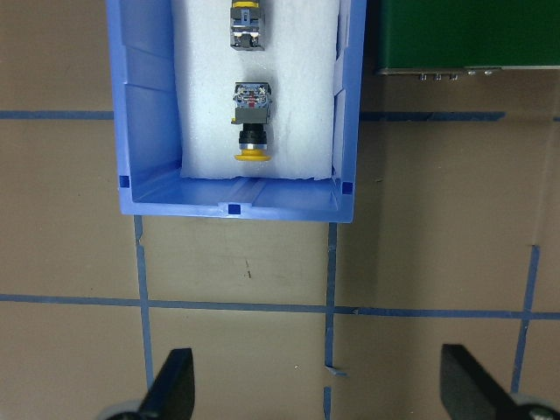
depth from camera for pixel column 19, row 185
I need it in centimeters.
49.1 cm
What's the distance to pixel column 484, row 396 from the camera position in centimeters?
11.3 cm
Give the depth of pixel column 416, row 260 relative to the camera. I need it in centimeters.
48.2 cm
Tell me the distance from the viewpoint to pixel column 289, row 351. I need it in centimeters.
52.0 cm
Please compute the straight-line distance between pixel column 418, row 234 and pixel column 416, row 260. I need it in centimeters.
3.2 cm
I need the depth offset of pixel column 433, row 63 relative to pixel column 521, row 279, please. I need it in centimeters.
-12.1 cm
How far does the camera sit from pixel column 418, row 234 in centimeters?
47.4 cm
